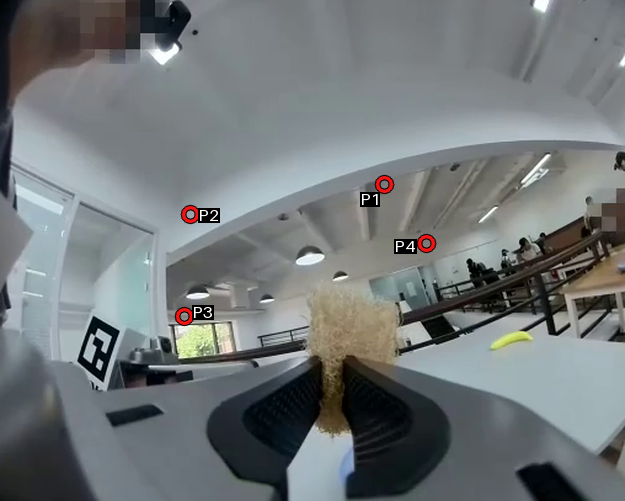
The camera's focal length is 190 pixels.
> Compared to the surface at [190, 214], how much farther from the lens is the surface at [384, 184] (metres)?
2.17 m, approximately.
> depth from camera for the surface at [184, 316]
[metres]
I'd estimate 4.72 m.
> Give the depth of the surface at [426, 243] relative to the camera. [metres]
Close to 5.29 m.
